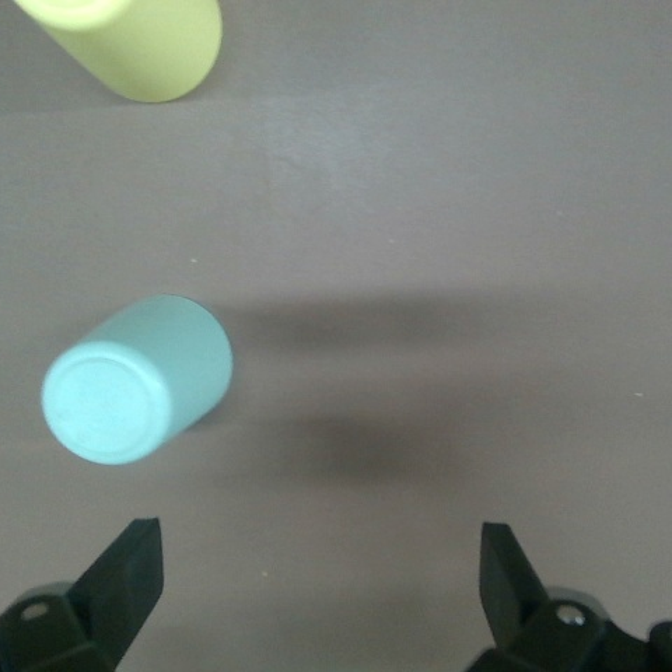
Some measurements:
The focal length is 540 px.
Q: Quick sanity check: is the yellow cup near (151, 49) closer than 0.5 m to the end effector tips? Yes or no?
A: Yes.
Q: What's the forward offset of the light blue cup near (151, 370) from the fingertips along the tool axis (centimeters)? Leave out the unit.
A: 7.2
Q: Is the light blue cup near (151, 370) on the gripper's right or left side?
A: left
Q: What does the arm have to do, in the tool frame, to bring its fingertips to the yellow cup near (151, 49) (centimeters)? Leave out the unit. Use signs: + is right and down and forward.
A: (-8.1, -17.7, 9.4)
